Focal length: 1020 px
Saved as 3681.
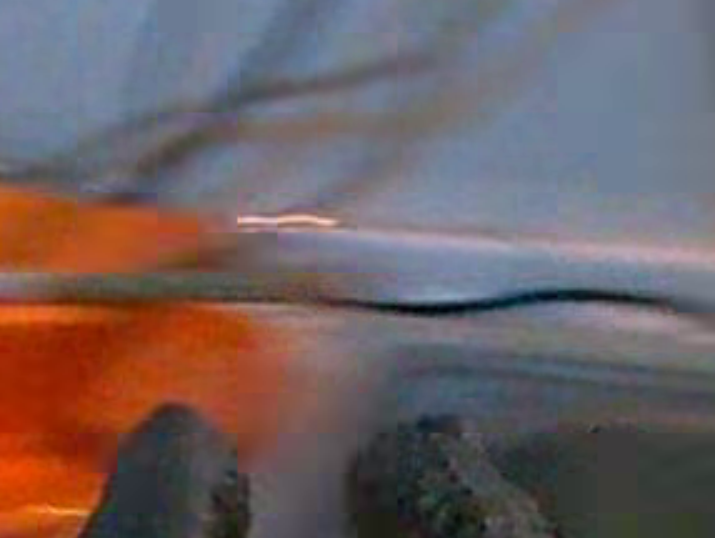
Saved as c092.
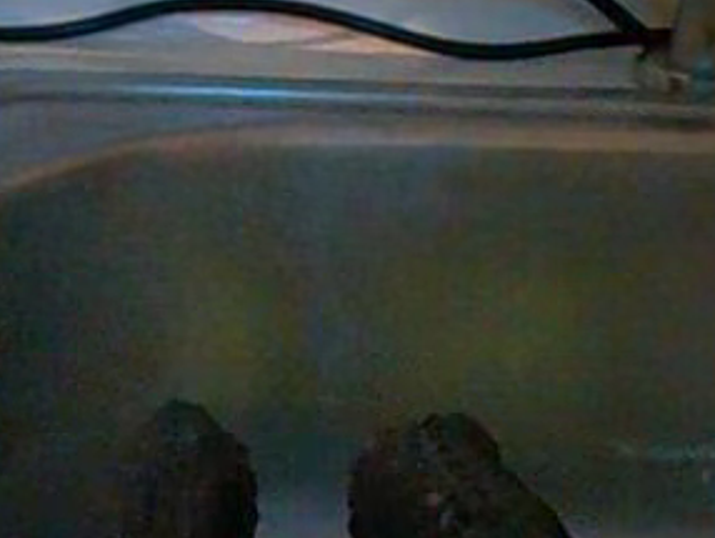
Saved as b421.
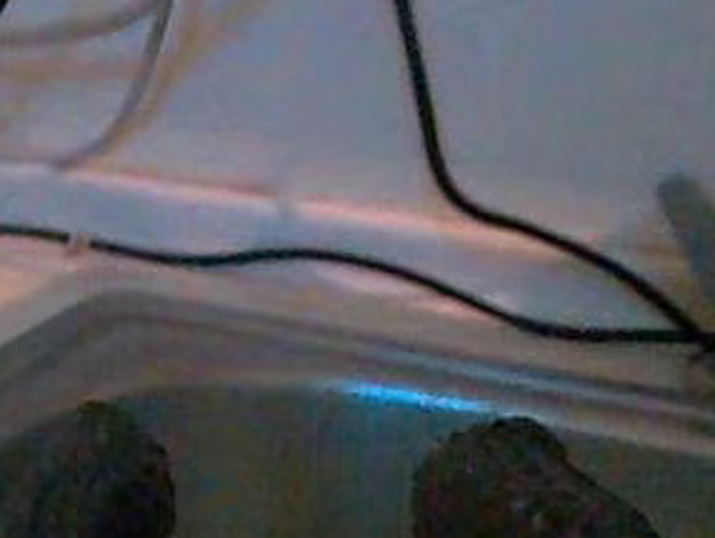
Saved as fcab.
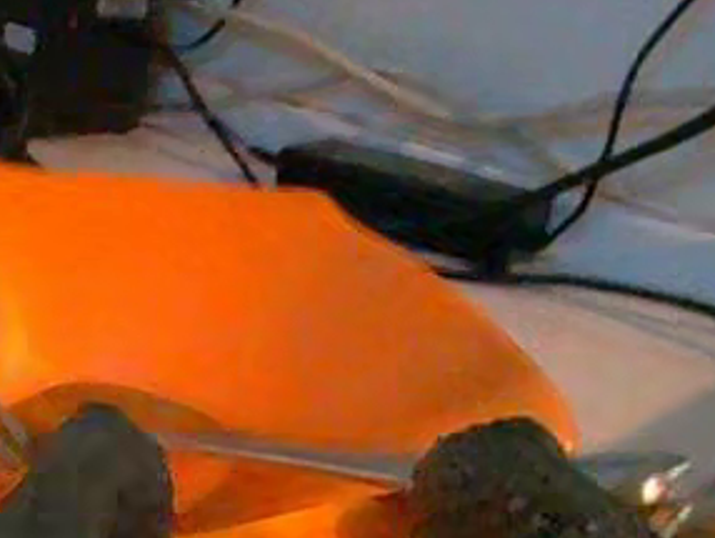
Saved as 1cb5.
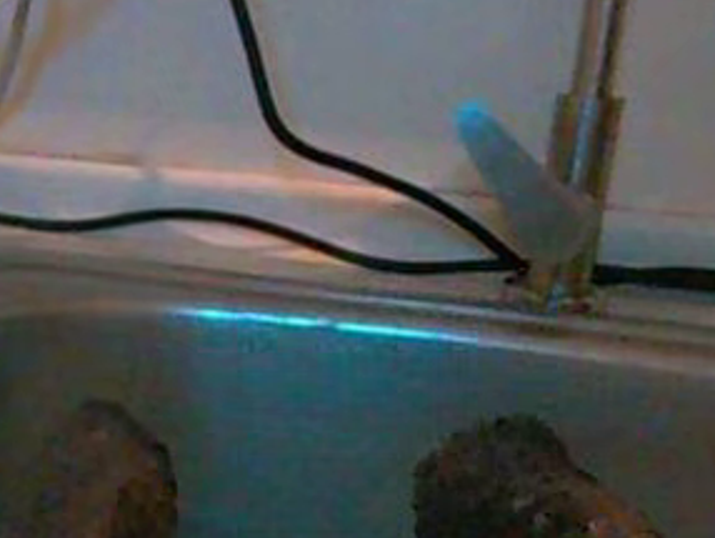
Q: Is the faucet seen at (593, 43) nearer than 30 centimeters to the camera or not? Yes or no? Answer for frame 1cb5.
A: No
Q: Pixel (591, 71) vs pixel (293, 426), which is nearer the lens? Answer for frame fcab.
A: pixel (293, 426)
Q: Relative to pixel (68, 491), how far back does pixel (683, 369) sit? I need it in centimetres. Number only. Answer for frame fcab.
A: 33.9
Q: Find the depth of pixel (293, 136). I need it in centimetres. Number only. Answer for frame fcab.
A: 58.9
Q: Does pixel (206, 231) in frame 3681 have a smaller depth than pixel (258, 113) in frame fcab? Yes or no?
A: Yes
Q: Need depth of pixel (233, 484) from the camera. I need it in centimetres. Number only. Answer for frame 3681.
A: 8.7
